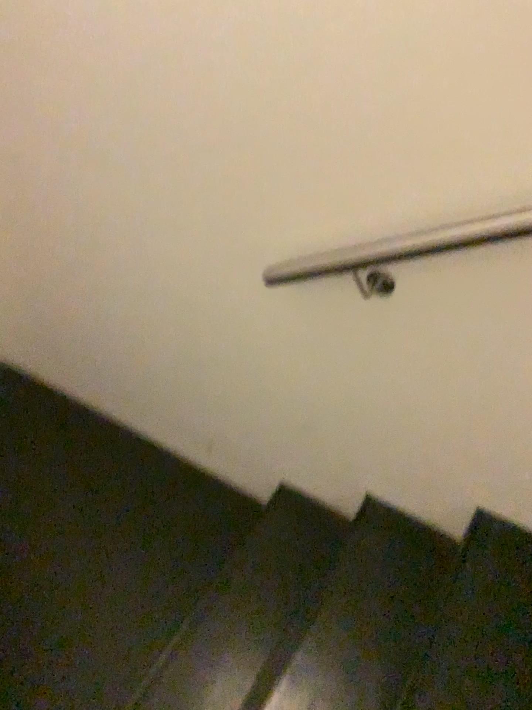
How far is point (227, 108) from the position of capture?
1114mm

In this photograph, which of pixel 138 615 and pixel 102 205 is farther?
pixel 138 615

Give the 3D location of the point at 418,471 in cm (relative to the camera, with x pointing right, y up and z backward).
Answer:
(37, -30, -143)

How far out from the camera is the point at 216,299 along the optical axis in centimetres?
145

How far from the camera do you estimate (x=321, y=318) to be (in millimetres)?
1303

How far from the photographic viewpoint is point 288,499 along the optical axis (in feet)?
5.97

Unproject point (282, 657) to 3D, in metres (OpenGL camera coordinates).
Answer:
(0.04, -0.74, -1.44)

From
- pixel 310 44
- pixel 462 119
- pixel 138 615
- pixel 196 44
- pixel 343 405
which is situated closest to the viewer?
pixel 462 119

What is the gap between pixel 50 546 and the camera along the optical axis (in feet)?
6.29

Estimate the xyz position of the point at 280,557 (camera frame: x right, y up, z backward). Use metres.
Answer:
(0.04, -0.60, -1.72)

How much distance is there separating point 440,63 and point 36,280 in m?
1.38

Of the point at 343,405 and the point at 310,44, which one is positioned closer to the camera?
the point at 310,44

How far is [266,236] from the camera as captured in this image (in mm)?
1246

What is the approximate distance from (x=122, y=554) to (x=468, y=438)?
3.88 feet

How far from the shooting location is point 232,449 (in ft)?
5.97

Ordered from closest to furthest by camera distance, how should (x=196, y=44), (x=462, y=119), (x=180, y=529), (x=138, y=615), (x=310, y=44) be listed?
(x=462, y=119), (x=310, y=44), (x=196, y=44), (x=138, y=615), (x=180, y=529)

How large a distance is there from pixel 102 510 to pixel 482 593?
1.24 meters

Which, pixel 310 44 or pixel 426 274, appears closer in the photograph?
pixel 310 44

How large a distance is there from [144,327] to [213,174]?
590mm

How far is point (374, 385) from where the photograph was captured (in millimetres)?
1336

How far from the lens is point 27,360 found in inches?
88.8

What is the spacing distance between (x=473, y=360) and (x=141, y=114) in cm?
83

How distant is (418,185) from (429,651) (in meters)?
0.99
